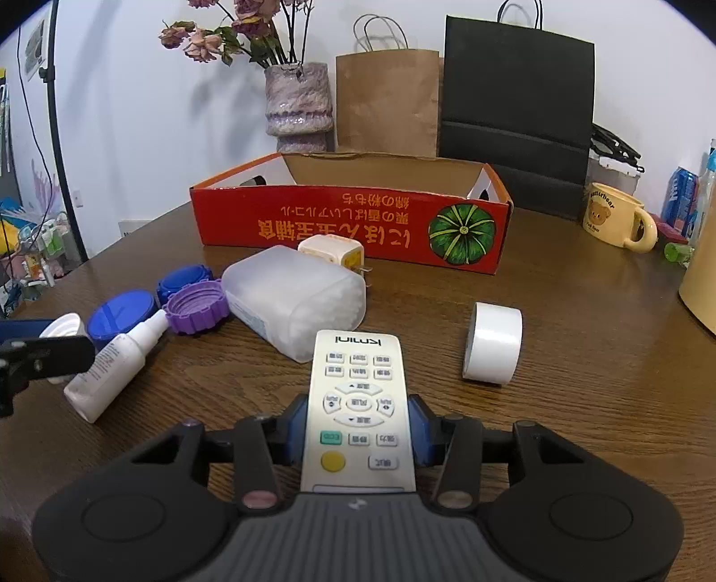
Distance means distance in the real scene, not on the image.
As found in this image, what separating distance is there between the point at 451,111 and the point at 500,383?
458mm

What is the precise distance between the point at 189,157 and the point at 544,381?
98.1 cm

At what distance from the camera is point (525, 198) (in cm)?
47.2

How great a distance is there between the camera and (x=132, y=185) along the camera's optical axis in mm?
898

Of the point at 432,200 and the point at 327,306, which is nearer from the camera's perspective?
the point at 327,306

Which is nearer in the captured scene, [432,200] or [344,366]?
[344,366]

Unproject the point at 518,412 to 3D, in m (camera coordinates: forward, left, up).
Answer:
(0.166, -0.089, -0.050)

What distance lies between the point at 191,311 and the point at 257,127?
0.658 metres

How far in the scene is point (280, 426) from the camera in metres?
0.099

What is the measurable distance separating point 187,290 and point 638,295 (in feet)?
1.450

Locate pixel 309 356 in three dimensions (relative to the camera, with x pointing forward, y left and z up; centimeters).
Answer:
(19.8, 3.0, -2.0)

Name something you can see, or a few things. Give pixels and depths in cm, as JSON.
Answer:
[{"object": "translucent plastic container", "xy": [296, 298], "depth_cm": 18.8}, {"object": "red cardboard box", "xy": [354, 220], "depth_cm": 28.9}, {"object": "white remote control", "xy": [357, 403], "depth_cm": 13.6}]

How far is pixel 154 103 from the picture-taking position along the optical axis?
2.248 feet

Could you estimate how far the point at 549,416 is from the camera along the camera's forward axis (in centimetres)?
16.2

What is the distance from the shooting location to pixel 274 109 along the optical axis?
509mm

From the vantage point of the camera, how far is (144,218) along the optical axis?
968 mm

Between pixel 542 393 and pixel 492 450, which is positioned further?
pixel 542 393

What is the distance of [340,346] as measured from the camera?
0.533ft
